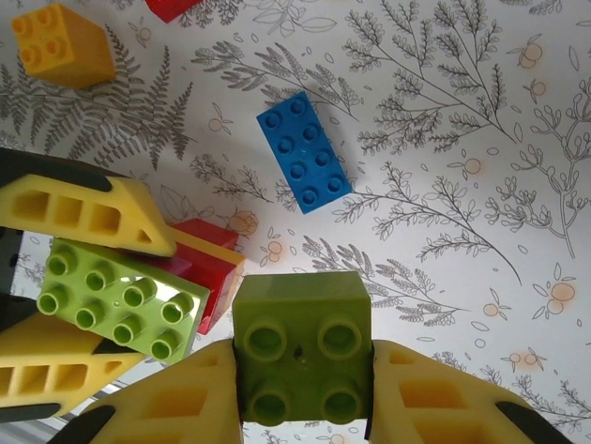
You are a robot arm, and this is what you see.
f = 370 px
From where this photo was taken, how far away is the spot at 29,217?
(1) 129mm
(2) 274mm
1
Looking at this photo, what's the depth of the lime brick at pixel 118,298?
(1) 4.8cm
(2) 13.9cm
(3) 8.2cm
2
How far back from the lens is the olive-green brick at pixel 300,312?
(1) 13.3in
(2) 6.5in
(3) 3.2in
3
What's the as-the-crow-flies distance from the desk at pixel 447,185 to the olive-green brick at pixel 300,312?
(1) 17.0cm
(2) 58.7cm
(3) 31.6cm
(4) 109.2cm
1
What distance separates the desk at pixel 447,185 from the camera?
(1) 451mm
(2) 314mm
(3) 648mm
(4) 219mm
4
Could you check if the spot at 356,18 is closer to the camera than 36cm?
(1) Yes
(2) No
1
